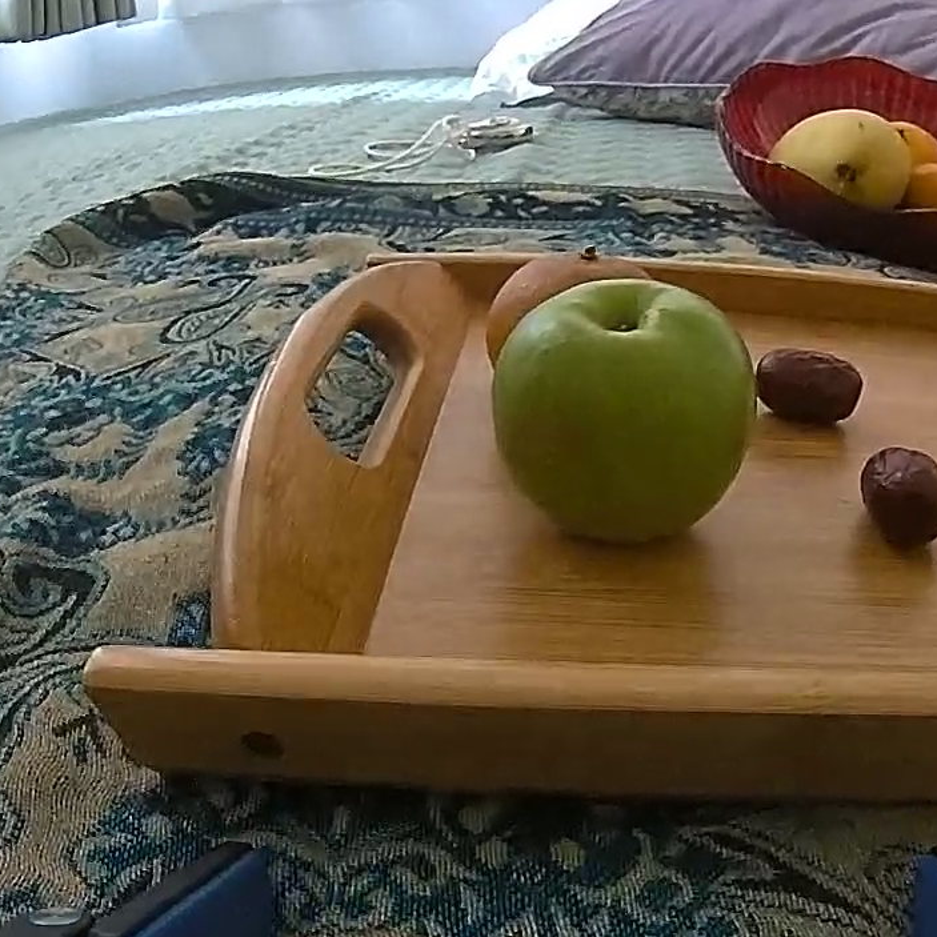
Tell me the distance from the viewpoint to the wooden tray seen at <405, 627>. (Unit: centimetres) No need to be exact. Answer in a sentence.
Seen from the camera, the wooden tray seen at <405, 627> lies at a depth of 20 centimetres.
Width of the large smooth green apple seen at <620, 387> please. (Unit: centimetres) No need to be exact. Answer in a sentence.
The large smooth green apple seen at <620, 387> is approximately 6 centimetres in width.
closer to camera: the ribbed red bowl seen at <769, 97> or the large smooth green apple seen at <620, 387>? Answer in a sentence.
Depth-wise, of the ribbed red bowl seen at <769, 97> and the large smooth green apple seen at <620, 387>, the nearer is the large smooth green apple.
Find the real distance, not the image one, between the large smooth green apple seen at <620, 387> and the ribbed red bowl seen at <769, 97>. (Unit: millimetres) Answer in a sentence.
Measured point to point, the large smooth green apple seen at <620, 387> and the ribbed red bowl seen at <769, 97> are 463 millimetres apart.
